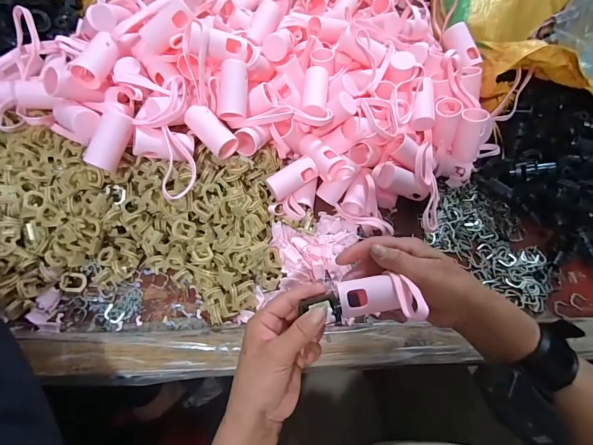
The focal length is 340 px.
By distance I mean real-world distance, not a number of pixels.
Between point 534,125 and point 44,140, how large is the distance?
63.9 cm

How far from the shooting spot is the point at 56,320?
0.37 metres

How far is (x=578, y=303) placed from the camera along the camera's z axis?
421 millimetres

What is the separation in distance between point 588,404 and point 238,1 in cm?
68.2

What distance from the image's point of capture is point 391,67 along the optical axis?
1.425ft

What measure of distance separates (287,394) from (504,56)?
0.44m

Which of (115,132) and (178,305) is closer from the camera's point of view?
(115,132)

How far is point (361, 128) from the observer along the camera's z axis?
413 mm

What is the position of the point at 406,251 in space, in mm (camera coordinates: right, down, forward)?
(98, 25, 298)

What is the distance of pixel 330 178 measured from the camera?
1.369ft

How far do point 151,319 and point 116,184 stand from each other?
16.2cm

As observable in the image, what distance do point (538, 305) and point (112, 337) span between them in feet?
1.65

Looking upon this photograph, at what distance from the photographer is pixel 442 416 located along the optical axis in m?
0.51

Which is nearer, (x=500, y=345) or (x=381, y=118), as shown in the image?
(x=500, y=345)

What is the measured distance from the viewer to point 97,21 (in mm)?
396

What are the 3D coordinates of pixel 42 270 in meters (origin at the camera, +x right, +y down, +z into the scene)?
(-0.288, 0.055, 0.381)

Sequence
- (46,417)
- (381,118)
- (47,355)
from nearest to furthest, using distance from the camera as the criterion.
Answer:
(46,417)
(47,355)
(381,118)

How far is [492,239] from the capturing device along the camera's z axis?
1.463 ft

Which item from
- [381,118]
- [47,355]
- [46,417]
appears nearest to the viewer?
[46,417]

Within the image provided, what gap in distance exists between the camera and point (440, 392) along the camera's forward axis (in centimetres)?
52.2

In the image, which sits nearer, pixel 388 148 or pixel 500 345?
pixel 500 345

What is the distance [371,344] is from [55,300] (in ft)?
1.18

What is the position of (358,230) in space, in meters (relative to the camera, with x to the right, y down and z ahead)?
(0.082, 0.010, 0.443)
